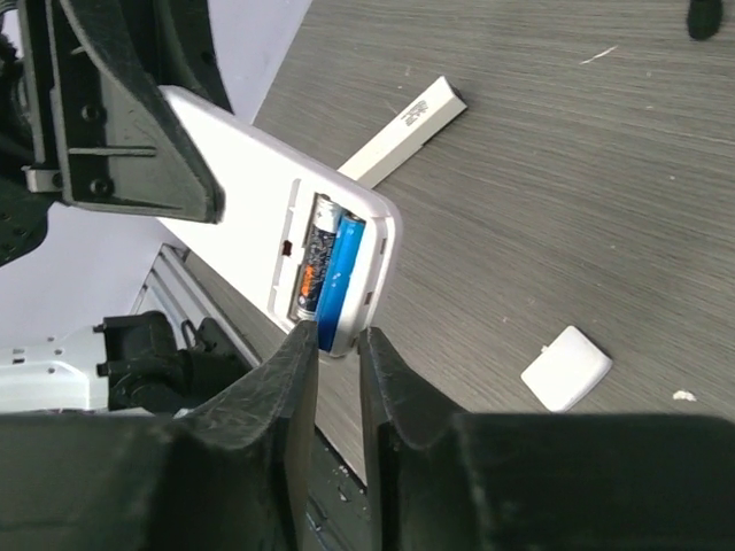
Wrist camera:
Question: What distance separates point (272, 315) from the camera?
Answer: I'd estimate 16.1cm.

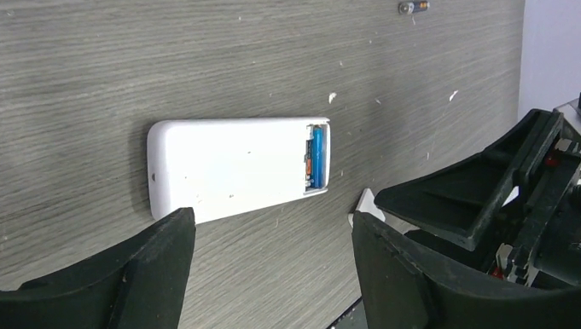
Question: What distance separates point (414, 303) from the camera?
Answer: I'd estimate 8.4cm.

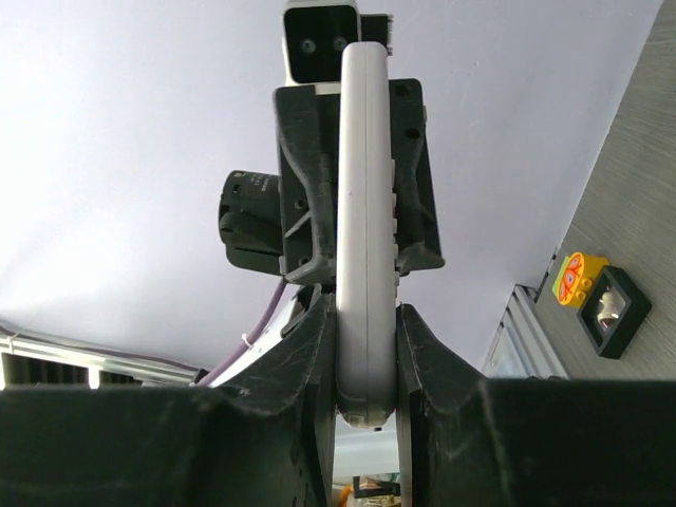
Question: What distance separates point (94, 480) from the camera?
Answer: I'd estimate 3.1cm.

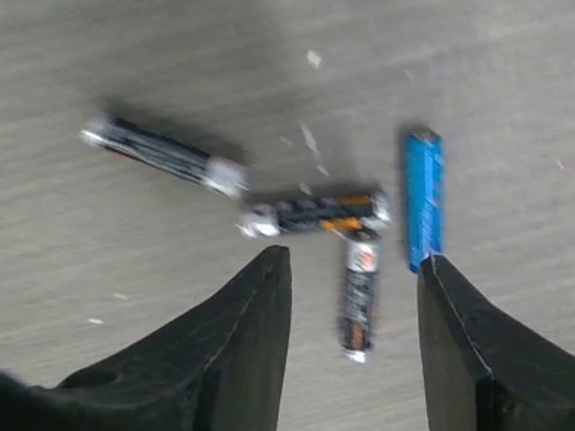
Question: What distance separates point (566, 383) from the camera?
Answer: I'd estimate 7.1cm.

